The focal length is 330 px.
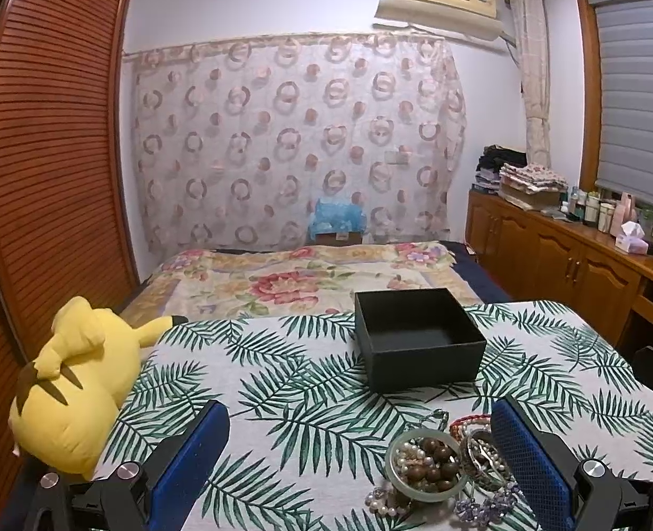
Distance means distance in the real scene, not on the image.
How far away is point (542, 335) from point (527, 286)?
57.12 inches

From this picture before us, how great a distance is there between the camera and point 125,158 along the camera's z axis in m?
1.927

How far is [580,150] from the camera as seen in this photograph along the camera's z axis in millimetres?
1481

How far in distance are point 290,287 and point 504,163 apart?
1.526 m

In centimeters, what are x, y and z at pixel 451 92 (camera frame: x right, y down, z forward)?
(83.8, -126.5, 194.9)

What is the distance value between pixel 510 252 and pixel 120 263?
6.784 ft

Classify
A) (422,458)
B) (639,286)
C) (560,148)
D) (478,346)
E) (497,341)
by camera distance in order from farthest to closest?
(560,148) > (639,286) > (497,341) > (478,346) > (422,458)

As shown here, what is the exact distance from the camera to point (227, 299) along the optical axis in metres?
1.168

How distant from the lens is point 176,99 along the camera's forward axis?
1839mm

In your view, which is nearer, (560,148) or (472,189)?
(560,148)

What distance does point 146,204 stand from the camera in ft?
6.767

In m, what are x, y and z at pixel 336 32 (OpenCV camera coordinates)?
(0.018, -1.585, 1.786)

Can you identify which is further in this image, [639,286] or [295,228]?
[295,228]

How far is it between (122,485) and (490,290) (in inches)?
52.16

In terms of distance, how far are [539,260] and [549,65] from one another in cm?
148.4

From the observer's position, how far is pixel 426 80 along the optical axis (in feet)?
6.314

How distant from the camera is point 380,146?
2.094 m

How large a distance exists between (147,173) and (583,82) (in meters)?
2.931

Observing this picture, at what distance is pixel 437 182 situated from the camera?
2164 mm

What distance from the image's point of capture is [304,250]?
5.051 feet

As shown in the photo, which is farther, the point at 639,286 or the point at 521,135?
the point at 521,135

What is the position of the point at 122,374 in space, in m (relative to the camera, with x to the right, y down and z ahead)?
(-0.449, 0.213, 0.572)

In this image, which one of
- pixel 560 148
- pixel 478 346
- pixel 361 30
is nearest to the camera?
pixel 478 346
